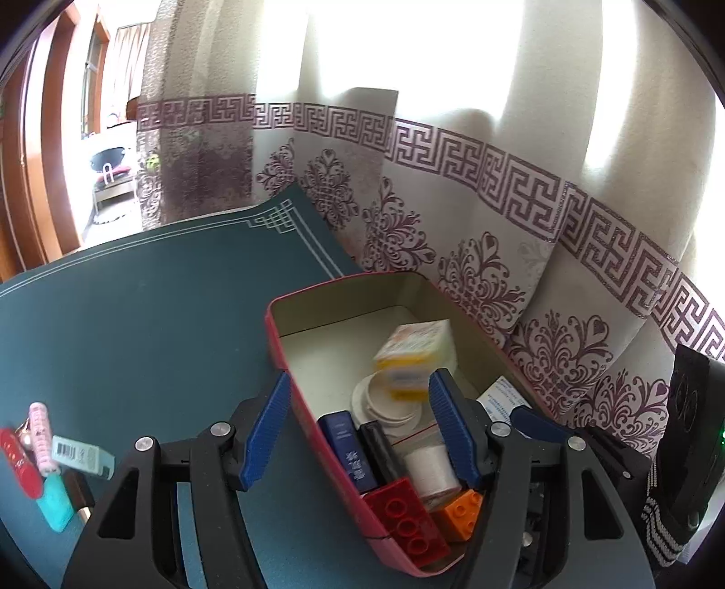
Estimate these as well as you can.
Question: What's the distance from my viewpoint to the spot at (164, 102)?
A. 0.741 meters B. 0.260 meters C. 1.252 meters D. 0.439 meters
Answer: B

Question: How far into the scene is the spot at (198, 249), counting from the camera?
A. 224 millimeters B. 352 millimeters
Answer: B

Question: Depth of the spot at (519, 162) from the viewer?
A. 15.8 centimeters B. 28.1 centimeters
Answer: A

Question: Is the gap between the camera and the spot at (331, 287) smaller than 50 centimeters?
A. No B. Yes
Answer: B

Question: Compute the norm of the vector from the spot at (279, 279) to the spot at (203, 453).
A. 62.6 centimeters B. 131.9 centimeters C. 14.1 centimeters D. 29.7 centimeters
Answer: D

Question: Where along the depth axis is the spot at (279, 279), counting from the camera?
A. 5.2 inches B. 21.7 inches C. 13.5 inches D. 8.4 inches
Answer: C

